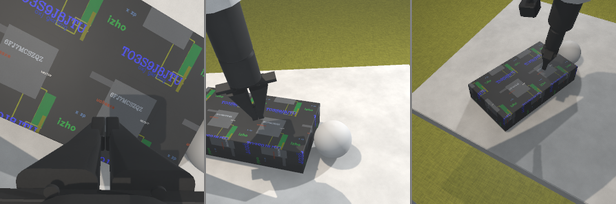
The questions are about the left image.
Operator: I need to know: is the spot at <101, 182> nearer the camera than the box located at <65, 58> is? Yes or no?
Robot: No.
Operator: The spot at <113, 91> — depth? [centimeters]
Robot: About 17.4 centimeters.
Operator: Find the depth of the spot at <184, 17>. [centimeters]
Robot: About 22.4 centimeters.
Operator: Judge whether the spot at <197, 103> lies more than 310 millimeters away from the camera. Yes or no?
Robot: No.
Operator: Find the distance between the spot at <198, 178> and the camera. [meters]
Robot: About 0.252 meters.
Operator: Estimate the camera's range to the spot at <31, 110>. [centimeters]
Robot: About 16.8 centimeters.
